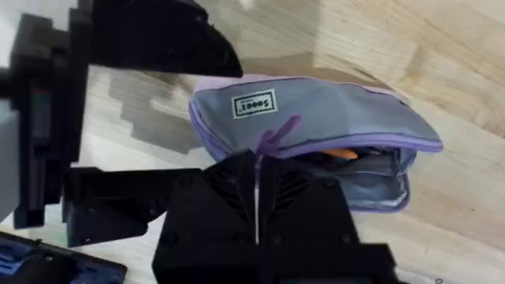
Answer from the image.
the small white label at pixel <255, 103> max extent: 4 cm
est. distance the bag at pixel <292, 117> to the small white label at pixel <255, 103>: 4 cm
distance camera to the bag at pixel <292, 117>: 24 cm
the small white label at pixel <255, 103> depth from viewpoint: 25 cm
